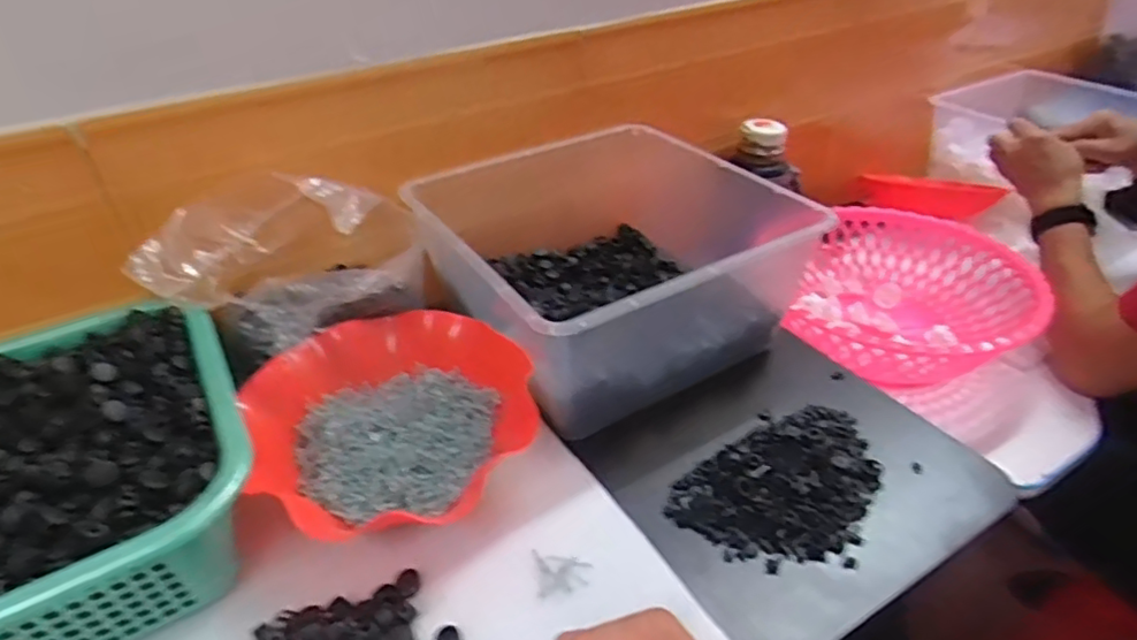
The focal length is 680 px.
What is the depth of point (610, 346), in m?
0.606
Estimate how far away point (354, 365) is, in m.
0.508
